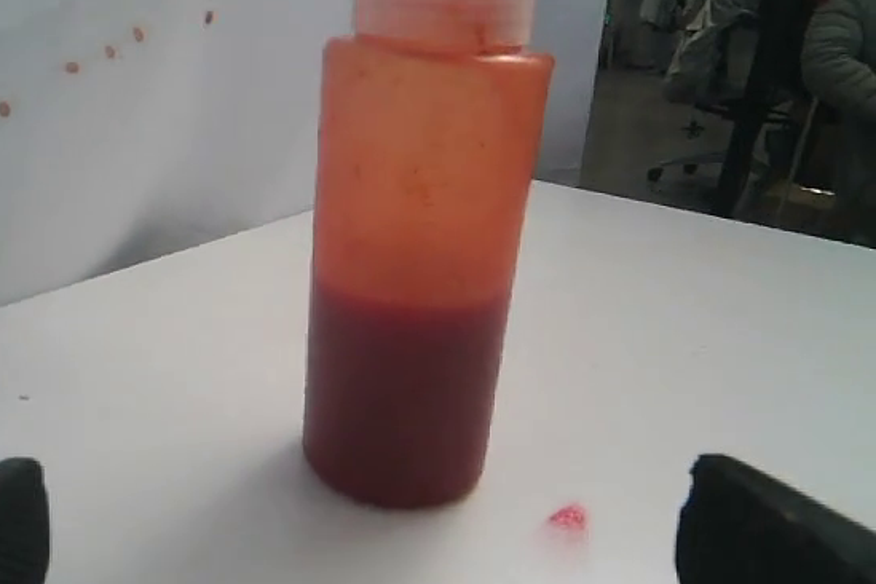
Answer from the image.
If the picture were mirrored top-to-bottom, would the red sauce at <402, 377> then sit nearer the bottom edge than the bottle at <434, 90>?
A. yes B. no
B
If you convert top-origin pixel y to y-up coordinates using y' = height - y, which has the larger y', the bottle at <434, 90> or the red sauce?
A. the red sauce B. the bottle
B
